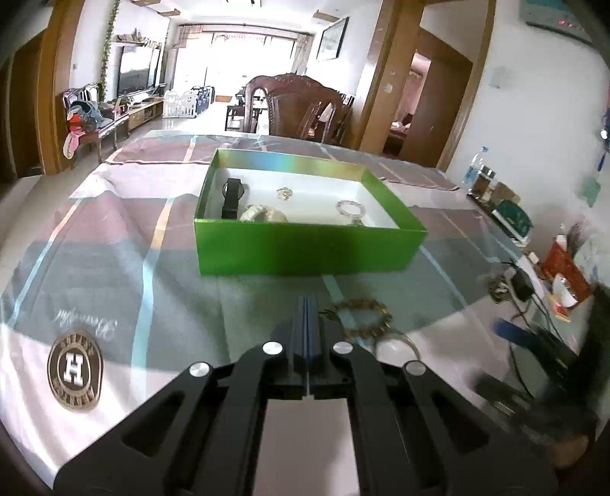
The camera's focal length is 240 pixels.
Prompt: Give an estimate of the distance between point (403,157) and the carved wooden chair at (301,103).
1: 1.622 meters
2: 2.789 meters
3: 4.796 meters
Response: 2: 2.789 meters

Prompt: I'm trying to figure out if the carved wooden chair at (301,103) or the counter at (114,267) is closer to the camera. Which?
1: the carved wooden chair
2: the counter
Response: 2: the counter

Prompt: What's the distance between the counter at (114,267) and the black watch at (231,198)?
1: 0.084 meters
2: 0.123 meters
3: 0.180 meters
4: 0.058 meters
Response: 3: 0.180 meters

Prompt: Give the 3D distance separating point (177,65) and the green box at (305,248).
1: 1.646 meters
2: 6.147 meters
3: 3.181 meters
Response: 2: 6.147 meters

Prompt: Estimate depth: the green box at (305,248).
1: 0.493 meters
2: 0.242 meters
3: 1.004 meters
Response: 2: 0.242 meters

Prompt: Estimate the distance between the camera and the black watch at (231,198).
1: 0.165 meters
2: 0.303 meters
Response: 2: 0.303 meters

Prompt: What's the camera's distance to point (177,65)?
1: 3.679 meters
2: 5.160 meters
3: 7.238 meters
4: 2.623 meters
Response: 1: 3.679 meters

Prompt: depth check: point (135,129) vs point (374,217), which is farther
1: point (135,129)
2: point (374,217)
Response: 1: point (135,129)

